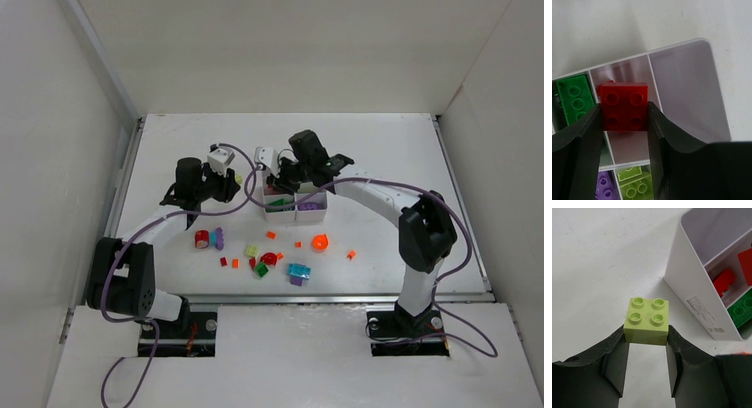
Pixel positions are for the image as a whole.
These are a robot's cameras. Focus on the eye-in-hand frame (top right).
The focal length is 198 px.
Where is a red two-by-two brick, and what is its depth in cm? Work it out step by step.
Pixel: (623, 105)
Edges: (601, 105), (647, 105)
Apparent span = 647 - 601 = 46 px
Physical span ≈ 3.1 cm
Depth = focal length * physical span / apparent span = 198 * 3.1 / 46 = 13.3 cm
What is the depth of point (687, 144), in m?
0.07
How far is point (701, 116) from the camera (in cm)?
19.7
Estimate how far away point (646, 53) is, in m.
0.17
